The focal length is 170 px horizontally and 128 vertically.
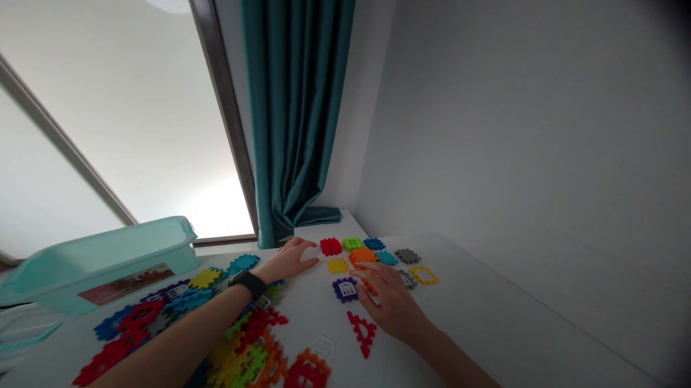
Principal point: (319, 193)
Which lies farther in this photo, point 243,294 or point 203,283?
point 203,283

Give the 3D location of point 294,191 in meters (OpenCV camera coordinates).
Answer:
(-0.131, -0.012, 0.886)

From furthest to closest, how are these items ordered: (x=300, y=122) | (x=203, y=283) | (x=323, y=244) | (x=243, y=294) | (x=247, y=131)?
1. (x=247, y=131)
2. (x=300, y=122)
3. (x=323, y=244)
4. (x=203, y=283)
5. (x=243, y=294)

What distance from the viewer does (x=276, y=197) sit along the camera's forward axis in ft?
3.047

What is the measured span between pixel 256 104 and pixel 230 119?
8.73 inches

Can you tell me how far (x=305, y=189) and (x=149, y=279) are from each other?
0.809 m

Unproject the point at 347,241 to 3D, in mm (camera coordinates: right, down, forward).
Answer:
(82, 191, 498)

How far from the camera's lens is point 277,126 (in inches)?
27.59

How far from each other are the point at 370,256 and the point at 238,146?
88.1 centimetres

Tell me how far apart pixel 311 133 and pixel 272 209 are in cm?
58.9

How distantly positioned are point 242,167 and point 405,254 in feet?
3.016

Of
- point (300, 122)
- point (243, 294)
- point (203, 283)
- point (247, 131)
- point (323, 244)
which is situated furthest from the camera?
point (247, 131)

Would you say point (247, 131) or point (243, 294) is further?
point (247, 131)

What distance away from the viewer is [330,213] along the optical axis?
42.34 inches

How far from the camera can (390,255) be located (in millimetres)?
471

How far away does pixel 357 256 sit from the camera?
42.3cm

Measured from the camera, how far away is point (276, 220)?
1040mm

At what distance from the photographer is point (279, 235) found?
43.52 inches

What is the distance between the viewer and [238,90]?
0.719m

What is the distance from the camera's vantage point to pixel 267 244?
1.110 metres

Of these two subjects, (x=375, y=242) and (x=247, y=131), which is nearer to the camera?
(x=375, y=242)

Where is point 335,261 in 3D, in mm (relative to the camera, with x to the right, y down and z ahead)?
(44, 243, 451)

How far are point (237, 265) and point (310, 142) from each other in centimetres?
63.5
